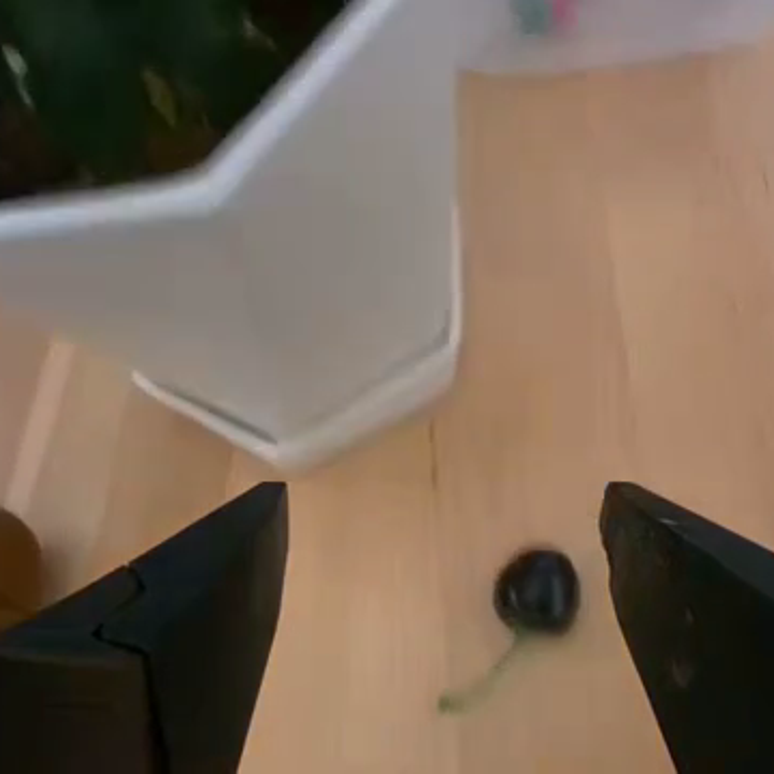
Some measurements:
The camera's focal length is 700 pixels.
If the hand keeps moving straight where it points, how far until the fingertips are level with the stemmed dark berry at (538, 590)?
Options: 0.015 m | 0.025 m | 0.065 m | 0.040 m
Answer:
0.065 m
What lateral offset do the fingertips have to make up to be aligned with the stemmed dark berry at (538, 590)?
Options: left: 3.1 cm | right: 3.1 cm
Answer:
right: 3.1 cm
